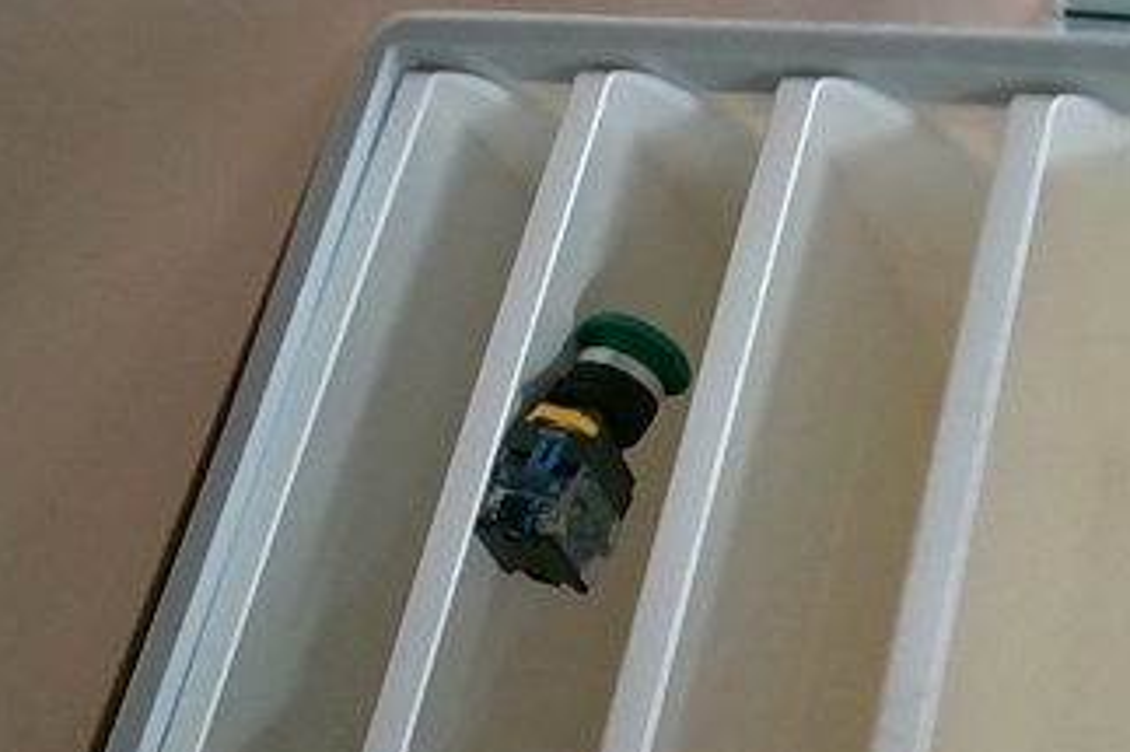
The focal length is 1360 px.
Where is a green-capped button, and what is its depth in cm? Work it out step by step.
Pixel: (578, 449)
Endpoints: (519, 575), (639, 319)
Size in pixels = sqrt((639 - 519)^2 + (575 - 319)^2) = 283 px
Real size ≈ 8.3 cm
Distance from the camera = focal length * real size / size in pixels = 1360 * 8.3 / 283 = 39.9 cm
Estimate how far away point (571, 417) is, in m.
0.383
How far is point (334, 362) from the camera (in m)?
0.409
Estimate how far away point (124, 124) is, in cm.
35.3
